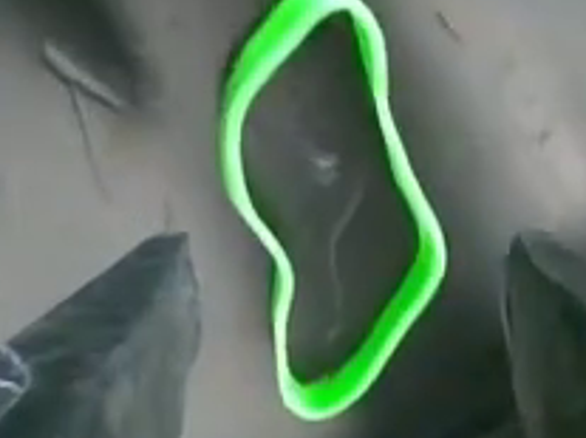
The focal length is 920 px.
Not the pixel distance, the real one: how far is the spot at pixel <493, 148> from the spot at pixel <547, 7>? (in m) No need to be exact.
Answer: Around 0.02 meters
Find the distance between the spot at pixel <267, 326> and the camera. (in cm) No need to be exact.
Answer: Around 15 centimeters
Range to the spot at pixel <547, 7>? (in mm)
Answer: Around 122 millimeters
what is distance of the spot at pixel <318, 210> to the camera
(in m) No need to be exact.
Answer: Around 0.14 meters
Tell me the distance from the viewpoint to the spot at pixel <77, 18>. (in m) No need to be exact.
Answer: Around 0.11 meters
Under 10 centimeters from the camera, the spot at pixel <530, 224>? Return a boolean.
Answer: False
